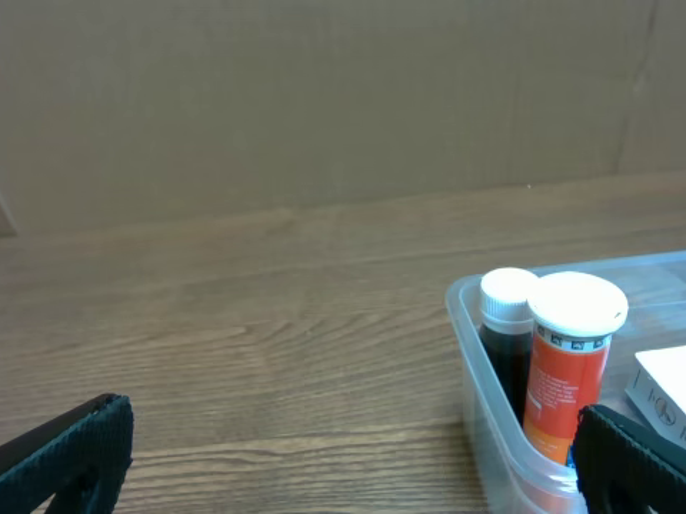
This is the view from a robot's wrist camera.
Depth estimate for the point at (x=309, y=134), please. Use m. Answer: That's 0.57 m.
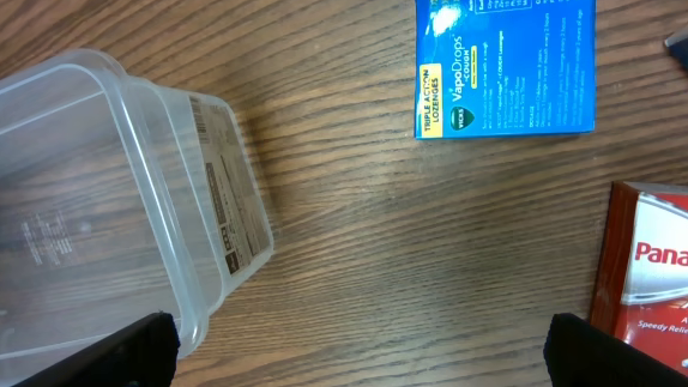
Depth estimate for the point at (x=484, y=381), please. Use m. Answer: That's 0.23 m.
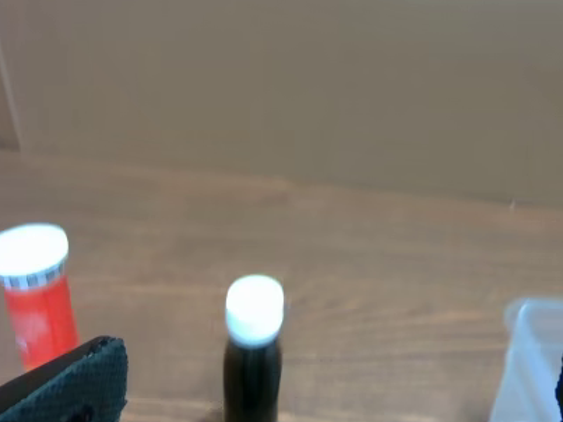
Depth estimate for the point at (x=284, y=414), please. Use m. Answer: That's 0.31 m.
